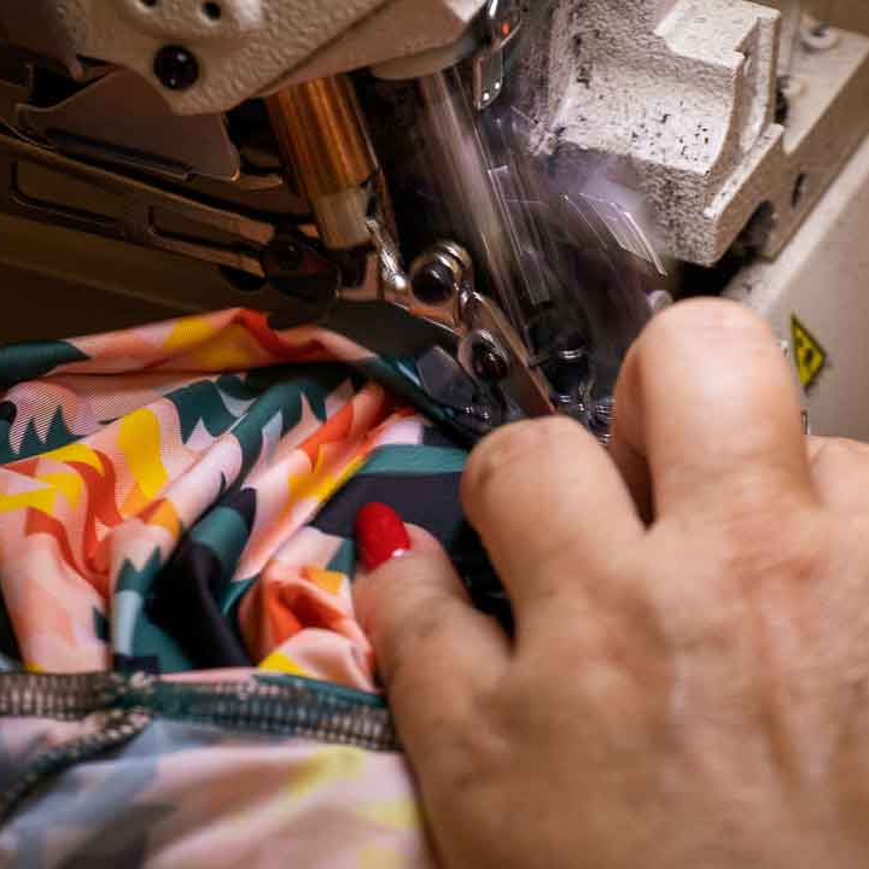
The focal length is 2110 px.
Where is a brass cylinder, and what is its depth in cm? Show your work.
Position in the image: (327, 155)
Edges: (307, 82), (354, 246)
Size in pixels = sqrt((354 - 307)^2 + (246 - 82)^2) = 171 px
Actual size: about 3.5 cm
Distance from the camera = focal length * actual size / size in pixels = 2110 * 3.5 / 171 = 43.2 cm
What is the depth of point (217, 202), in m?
0.461
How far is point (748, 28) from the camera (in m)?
0.494
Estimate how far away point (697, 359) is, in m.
0.379
